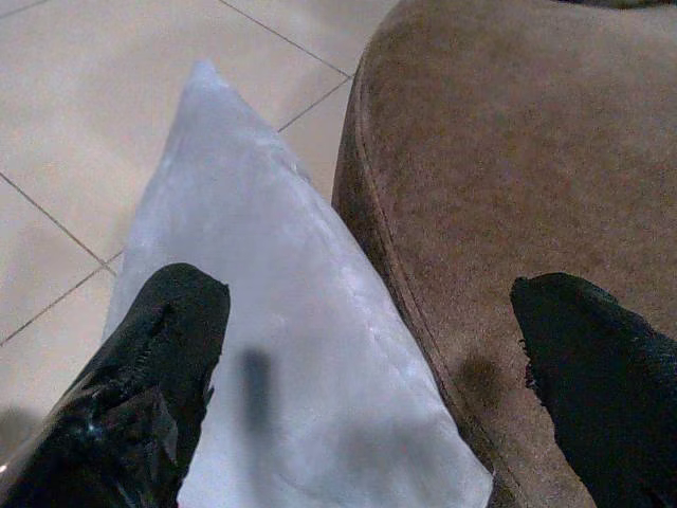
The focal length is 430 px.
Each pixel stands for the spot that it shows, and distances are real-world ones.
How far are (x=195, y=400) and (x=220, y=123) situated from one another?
7.96 inches

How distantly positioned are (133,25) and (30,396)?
2.286 feet

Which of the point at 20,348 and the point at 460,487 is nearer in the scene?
the point at 460,487

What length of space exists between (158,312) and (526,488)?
0.130 m

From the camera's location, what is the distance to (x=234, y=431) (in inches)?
6.80

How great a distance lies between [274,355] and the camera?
172 mm

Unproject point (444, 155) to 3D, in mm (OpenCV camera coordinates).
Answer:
(51, -47, 210)

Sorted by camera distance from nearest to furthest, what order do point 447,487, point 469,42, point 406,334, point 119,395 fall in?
point 119,395 → point 447,487 → point 406,334 → point 469,42

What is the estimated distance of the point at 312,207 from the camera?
20.0 cm

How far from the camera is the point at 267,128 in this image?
257 mm

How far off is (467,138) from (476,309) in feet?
0.307

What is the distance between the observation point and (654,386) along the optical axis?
0.064 meters

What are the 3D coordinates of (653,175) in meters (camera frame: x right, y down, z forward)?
(0.143, -0.035, 0.195)

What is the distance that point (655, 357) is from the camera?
68 millimetres

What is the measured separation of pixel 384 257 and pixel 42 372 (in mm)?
501

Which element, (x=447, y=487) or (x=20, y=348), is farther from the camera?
(x=20, y=348)

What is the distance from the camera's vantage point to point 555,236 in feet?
0.586

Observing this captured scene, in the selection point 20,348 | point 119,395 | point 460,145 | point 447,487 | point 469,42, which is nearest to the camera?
point 119,395

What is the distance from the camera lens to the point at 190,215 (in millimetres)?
219

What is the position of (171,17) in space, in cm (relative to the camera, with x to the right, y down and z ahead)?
(-34.0, -47.1, 85.6)

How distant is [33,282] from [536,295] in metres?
0.642

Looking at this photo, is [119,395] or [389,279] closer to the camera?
[119,395]

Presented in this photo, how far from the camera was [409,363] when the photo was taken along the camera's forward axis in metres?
0.157
